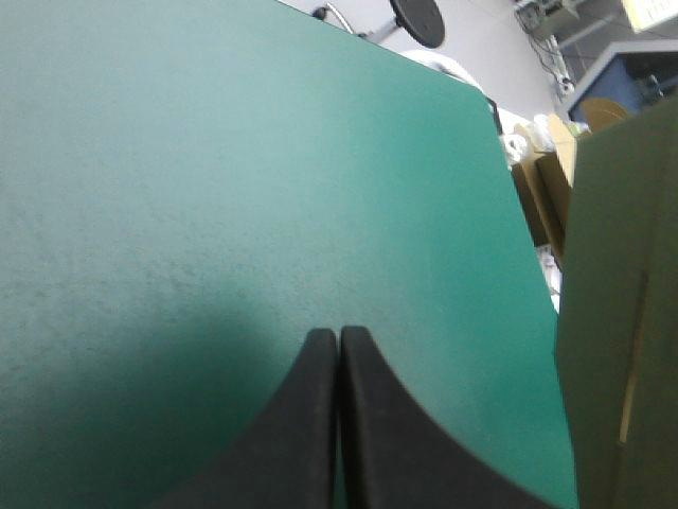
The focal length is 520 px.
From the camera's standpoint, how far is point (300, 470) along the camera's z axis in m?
0.066

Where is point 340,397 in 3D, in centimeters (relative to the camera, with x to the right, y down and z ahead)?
(0.1, 3.3, 10.3)

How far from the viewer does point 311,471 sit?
6.5 cm

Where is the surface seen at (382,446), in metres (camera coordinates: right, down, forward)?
(0.007, 0.030, 0.072)

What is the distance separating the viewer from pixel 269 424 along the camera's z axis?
0.255 feet

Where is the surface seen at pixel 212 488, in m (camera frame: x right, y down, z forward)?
(-0.014, 0.030, 0.062)

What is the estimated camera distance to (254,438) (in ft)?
0.243

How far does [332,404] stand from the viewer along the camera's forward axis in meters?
0.088

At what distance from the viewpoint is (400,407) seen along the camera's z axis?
0.271ft

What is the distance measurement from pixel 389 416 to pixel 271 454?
20 mm

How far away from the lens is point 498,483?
6.2 cm

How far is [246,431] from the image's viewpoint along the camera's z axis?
0.250ft

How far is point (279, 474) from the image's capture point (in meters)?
0.065
